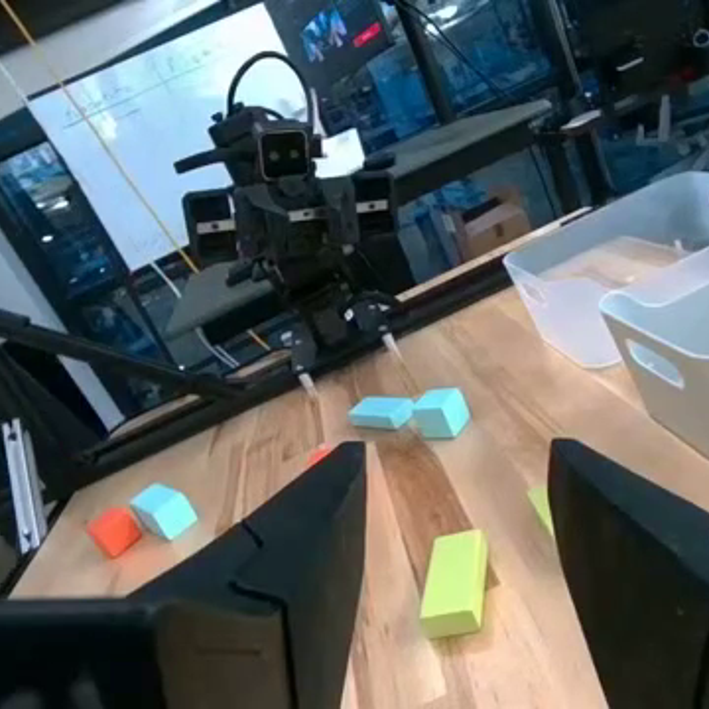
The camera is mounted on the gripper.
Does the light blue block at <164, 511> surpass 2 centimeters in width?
yes

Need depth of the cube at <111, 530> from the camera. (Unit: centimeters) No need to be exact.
Somewhere near 57 centimeters.

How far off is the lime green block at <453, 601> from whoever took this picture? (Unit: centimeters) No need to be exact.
Looks like 33 centimeters.

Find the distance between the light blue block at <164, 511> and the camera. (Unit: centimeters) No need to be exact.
Roughly 55 centimeters from the viewpoint.

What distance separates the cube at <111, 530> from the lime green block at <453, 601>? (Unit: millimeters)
That's roughly 375 millimeters.

